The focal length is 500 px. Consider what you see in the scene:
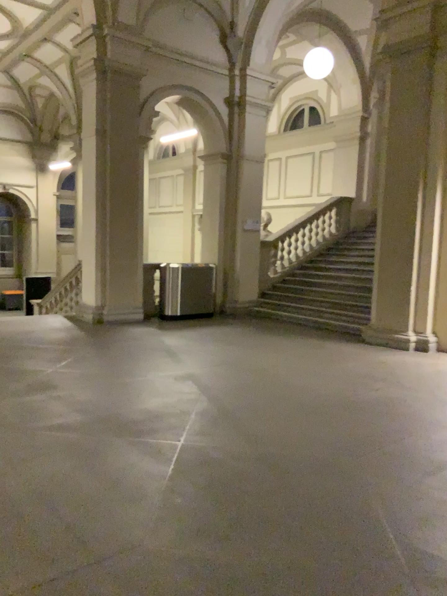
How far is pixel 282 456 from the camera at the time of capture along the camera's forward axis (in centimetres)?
325

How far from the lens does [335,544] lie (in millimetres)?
2291

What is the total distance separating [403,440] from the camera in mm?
3592

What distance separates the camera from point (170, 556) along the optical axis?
2166 millimetres

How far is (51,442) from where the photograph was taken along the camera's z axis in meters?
3.31

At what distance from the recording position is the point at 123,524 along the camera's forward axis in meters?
2.40

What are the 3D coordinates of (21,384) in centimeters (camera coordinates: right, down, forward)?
(-185, 85, 456)

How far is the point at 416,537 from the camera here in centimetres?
238

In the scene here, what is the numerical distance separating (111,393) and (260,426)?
1430mm

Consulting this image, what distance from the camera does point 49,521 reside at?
2.40 m

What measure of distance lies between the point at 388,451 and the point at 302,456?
24.4 inches

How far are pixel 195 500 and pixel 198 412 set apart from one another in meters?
1.40

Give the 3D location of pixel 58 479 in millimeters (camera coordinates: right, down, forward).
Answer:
(-929, 1064, 2809)

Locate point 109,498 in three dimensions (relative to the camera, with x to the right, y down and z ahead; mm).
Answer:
(-598, 1092, 2625)

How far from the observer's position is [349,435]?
365 cm
